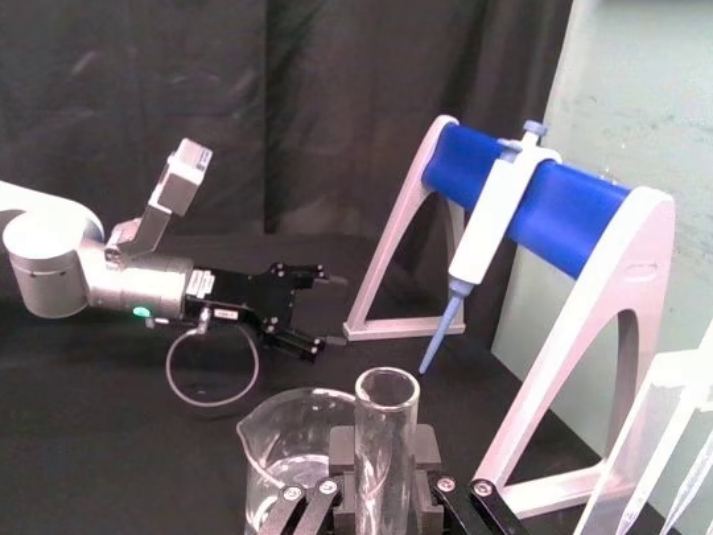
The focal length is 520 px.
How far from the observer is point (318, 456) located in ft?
1.20

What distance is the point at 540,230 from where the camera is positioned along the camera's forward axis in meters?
0.41

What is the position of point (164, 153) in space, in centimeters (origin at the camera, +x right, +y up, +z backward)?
(-30.1, 17.8, -80.7)

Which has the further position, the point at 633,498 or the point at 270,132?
the point at 270,132

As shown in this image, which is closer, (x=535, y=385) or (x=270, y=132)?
(x=535, y=385)

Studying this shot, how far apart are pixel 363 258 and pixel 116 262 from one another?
1.684 ft

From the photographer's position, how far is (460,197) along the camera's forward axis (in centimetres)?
51.2

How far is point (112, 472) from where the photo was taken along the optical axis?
0.41 metres

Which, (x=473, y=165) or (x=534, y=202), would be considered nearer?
(x=534, y=202)

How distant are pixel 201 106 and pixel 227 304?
451 mm

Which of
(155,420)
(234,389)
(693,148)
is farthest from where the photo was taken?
(693,148)

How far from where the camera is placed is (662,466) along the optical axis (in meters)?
0.35

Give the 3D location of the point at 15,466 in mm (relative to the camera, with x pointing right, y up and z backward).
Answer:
(-273, -160, -402)

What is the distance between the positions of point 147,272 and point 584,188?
0.36m

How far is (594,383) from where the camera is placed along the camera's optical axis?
34.95 inches

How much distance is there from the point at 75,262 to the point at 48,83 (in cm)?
43.6

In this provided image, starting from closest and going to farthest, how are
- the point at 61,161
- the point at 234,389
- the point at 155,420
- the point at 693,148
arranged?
the point at 155,420, the point at 234,389, the point at 693,148, the point at 61,161

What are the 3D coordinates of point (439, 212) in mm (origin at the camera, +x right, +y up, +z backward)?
(160, 108, -1022)

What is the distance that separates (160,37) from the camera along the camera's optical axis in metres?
0.73

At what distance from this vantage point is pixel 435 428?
529 mm

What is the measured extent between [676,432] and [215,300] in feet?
1.19

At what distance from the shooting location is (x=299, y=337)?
1.511ft

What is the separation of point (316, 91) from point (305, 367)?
0.49 meters
